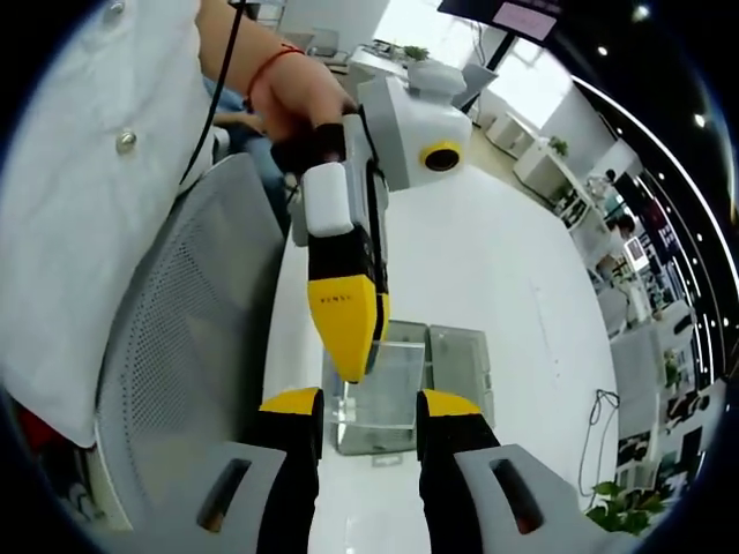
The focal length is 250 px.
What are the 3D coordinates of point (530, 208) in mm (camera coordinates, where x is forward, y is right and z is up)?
(799, 646, 301)

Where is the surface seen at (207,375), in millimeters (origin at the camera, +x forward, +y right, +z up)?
(201, -170, -97)

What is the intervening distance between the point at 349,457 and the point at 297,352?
0.480 ft

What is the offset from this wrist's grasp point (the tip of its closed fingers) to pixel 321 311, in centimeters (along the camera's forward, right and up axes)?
(-1.6, -2.6, 4.9)

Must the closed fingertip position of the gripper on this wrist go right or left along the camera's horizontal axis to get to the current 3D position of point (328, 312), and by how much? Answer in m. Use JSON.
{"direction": "left", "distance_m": 0.023}

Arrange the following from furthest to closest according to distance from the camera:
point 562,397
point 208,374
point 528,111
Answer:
point 528,111 > point 562,397 > point 208,374

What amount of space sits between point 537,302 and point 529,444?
0.342 metres

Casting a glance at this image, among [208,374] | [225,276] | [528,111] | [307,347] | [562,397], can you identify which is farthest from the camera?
[528,111]

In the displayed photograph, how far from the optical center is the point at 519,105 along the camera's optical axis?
3187mm

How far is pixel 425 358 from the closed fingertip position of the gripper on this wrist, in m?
0.185

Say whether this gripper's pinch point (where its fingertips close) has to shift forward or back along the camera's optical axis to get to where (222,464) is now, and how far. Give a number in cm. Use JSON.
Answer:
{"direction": "back", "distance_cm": 8.1}

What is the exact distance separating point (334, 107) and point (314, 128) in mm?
18

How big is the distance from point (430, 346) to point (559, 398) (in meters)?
0.413

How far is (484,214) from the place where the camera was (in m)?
0.600

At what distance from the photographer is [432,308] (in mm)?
384

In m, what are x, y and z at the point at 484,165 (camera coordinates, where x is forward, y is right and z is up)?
(2.757, 1.534, 1.576)

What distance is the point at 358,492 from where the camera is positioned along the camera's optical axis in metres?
0.216

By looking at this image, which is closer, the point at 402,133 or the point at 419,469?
the point at 402,133

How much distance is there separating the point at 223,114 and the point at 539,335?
4.242 ft

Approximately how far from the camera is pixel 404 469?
0.247 meters

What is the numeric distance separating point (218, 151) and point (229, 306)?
81.1 cm

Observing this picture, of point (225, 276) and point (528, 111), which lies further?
point (528, 111)

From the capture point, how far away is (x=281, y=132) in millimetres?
142

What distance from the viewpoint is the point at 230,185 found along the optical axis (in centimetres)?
21.6

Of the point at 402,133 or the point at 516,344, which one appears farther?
the point at 516,344

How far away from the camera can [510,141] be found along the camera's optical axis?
11.303 ft

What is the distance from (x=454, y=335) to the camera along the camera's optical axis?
33.7cm
